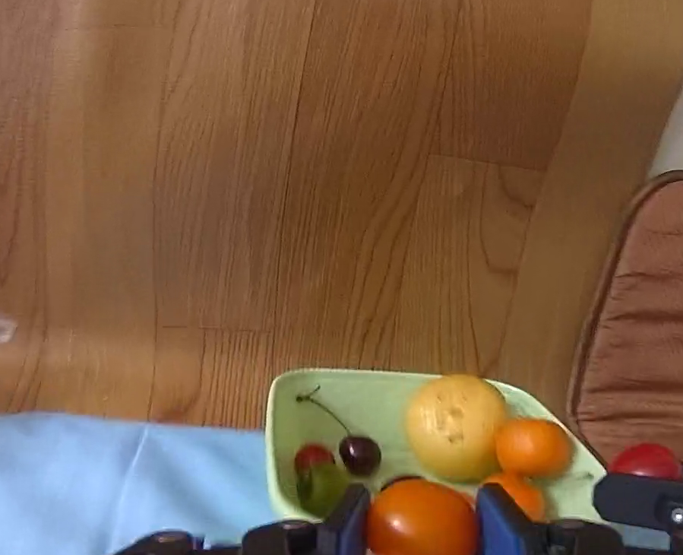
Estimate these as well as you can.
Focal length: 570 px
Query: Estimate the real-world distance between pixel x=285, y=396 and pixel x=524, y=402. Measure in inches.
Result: 6.2 inches.
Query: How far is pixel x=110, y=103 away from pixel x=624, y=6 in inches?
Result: 13.8 inches.
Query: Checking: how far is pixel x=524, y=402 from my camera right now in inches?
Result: 13.9 inches.
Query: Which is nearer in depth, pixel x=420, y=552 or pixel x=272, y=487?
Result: Pixel x=420, y=552.
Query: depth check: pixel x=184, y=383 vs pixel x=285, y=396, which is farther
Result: Pixel x=184, y=383.
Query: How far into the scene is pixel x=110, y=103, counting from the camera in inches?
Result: 13.5 inches.
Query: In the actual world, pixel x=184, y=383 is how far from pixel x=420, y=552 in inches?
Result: 12.0 inches.
